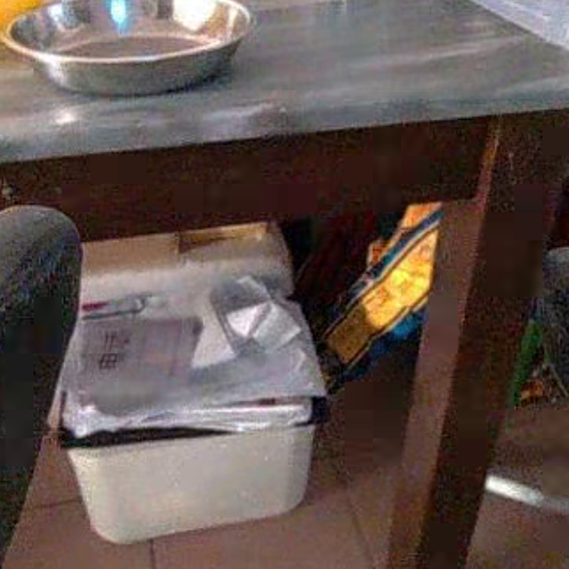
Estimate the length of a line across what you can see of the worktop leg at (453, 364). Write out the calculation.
Physical size ~ 8.0 cm
Endpoints: (419, 356), (510, 379)
Apparent size = sqrt((510 - 419)**2 + (379 - 356)**2) = 94 px
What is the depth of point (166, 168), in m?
0.442
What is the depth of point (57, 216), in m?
0.096
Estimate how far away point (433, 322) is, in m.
0.626
